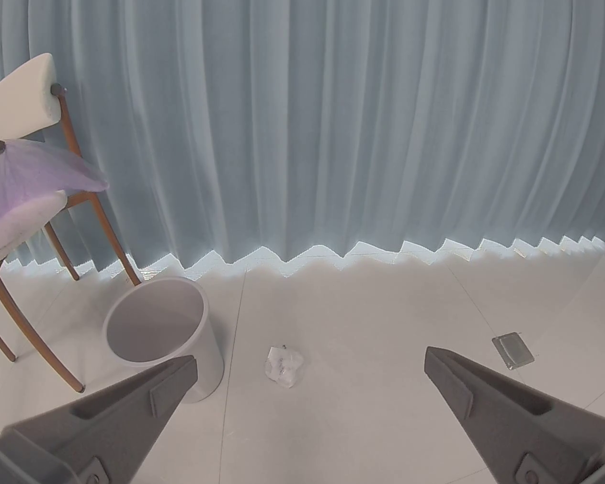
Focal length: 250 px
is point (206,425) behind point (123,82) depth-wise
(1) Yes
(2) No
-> (2) No
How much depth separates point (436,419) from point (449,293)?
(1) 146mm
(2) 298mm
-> (2) 298mm
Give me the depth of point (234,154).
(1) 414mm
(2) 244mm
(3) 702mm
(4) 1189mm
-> (3) 702mm
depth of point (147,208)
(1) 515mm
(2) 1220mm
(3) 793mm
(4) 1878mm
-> (3) 793mm
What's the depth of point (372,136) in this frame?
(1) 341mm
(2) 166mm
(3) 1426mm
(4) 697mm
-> (4) 697mm
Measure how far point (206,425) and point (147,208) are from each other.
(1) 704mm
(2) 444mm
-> (1) 704mm
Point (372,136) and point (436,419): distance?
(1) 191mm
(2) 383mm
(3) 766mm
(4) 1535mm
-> (3) 766mm
